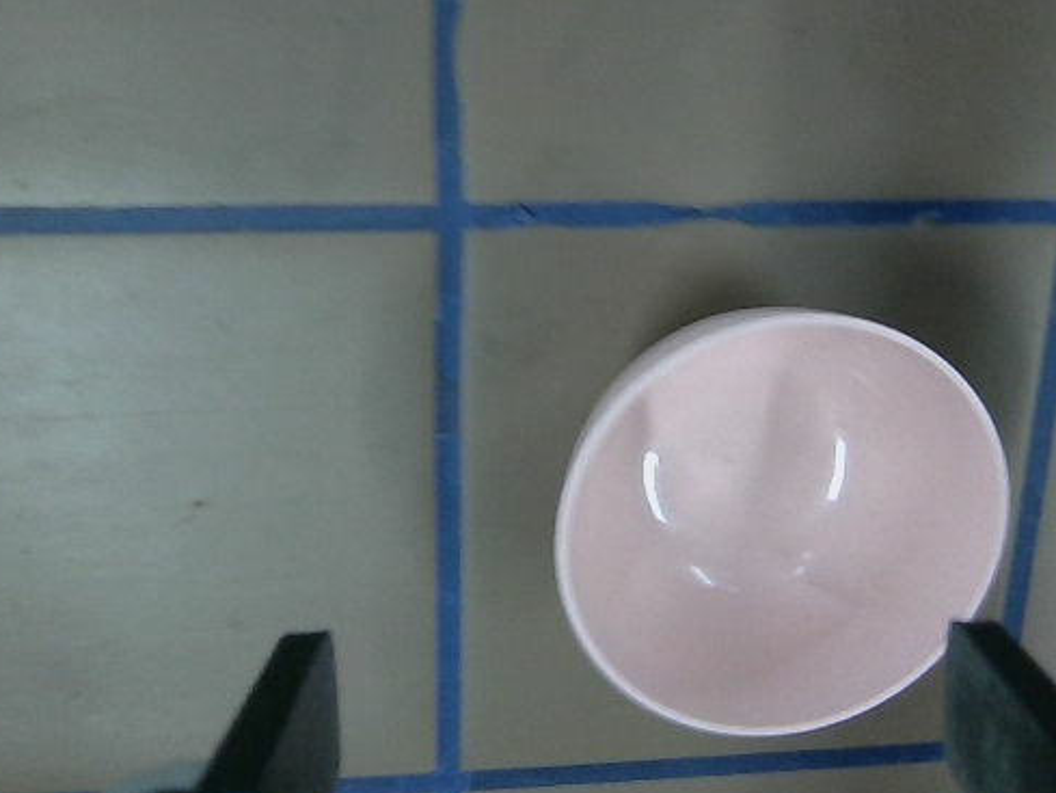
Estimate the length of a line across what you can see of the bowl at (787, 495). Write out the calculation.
Real span ≈ 15.1 cm
Edges: (566, 481), (996, 567)
Span in the image = √((996 − 566)² + (567 − 481)²) = 439 px
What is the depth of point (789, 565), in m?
0.39
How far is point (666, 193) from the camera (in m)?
0.36
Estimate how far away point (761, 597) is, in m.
0.39
